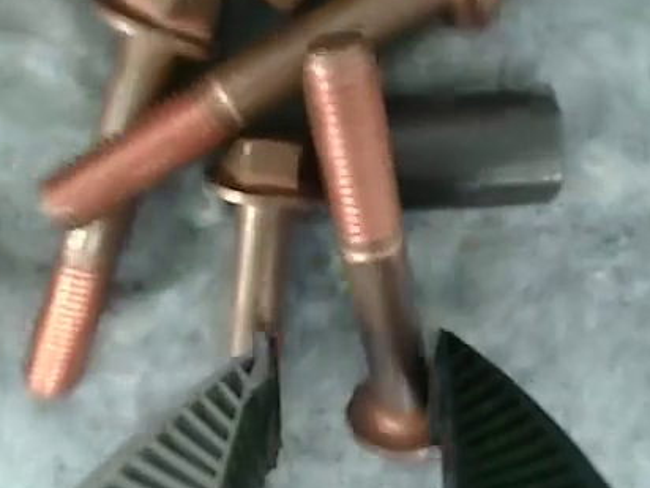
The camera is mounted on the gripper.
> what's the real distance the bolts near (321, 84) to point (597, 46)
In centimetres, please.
~5.2 centimetres
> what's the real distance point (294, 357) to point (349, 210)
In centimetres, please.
~4.2 centimetres
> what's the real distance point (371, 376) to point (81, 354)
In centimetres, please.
~5.1 centimetres
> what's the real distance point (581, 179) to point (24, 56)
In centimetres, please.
~9.5 centimetres
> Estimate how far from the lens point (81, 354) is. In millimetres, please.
About 125 millimetres from the camera.
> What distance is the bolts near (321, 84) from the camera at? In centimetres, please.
I'd estimate 9.0 centimetres.
